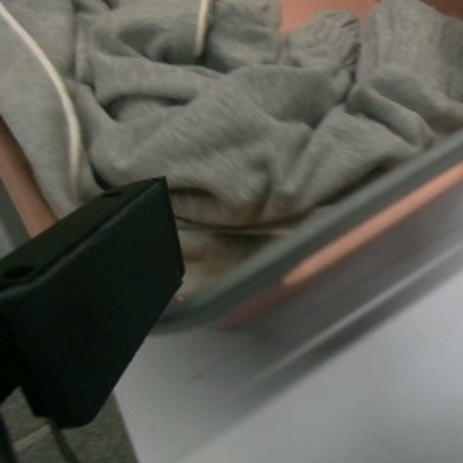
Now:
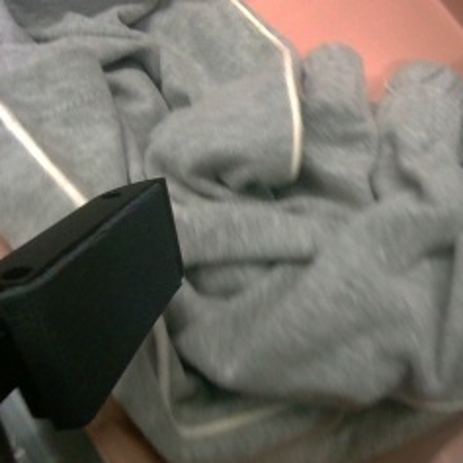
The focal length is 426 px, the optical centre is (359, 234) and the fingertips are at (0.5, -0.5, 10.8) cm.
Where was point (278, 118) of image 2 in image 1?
[189, 2]
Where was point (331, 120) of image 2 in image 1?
[236, 19]
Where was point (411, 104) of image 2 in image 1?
[309, 26]
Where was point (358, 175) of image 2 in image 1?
[255, 60]
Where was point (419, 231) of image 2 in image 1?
[289, 83]
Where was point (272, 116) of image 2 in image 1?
[184, 2]
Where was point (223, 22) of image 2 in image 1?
out of view
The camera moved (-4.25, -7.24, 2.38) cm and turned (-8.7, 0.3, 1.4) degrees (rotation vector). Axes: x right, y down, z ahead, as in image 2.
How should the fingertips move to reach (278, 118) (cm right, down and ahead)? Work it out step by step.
Same point in image 1: (189, 2)
Lens distortion: small
With the camera's turn undone = (189, 2) rotated by (8.7, -0.3, -1.4) degrees = (162, -86)
Disparity in y = -86 - 118 = -204 px
Pixels from centre = -86 - 234 = -320 px
Depth = (focal length * move down - pixels from centre * move ahead) / disparity = (426 * (-7.24) - (-320) * 2.38) / (-204) = (-3084.24 - (-761.6)) / (-204) = -2322.64 / (-204) = 11.4 cm
Right of the camera = (x - centre x) * depth / focal length = (278 - 359) * 11.4 / 426 = -2.2 cm
Down from the camera = (y - centre y) * depth / focal length = (118 - 234) * 11.4 / 426 = -3.1 cm
Offset = (right, down, depth) - fingertips = (-2.2, -3.1, 11.4) - (0.5, -0.5, 10.8) = (-2.7, -2.6, 0.6) cm
Between the fingers? no
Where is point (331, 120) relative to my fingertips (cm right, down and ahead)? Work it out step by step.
Same point in image 1: (236, 19)
Lens distortion: small
With the camera's turn undone = (236, 19) rotated by (8.7, -0.3, -1.4) degrees = (215, -67)
Disparity in y = -67 - 120 = -187 px
Pixels from centre = -67 - 234 = -301 px
Depth = (focal length * move down - pixels from centre * move ahead) / disparity = (426 * (-7.24) - (-301) * 2.38) / (-187) = (-3084.24 - (-716.38)) / (-187) = -2367.86 / (-187) = 12.7 cm
Right of the camera = (x - centre x) * depth / focal length = (331 - 359) * 12.7 / 426 = -0.8 cm
Down from the camera = (y - centre y) * depth / focal length = (120 - 234) * 12.7 / 426 = -3.4 cm
Offset = (right, down, depth) - fingertips = (-0.8, -3.4, 12.7) - (0.5, -0.5, 10.8) = (-1.3, -2.9, 1.9) cm
Between the fingers? no
